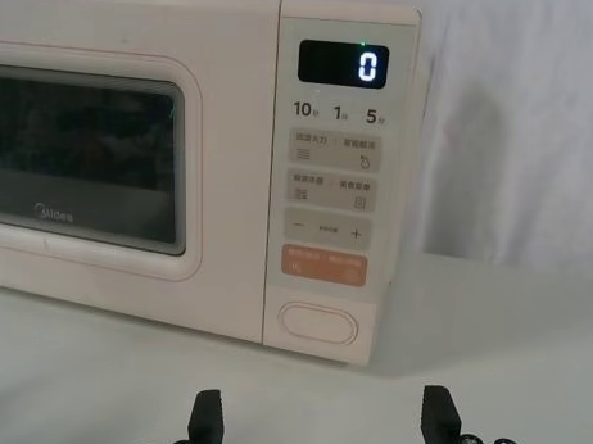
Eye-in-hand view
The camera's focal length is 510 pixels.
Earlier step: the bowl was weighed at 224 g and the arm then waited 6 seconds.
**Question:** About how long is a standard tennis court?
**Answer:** A standard tennis court is about 23.8 metres long.

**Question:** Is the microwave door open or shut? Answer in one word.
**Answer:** Shut

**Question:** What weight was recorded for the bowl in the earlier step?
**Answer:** 224 g

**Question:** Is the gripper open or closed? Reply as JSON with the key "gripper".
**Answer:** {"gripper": "open"}

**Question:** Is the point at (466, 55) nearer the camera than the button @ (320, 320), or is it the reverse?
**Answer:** button @ (320, 320)

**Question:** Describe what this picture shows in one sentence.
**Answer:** A pale microwave with a lit display and a control panel sits on a white surface in front of a light-coloured cloth, with two dark gripper fingers at the bottom edge.

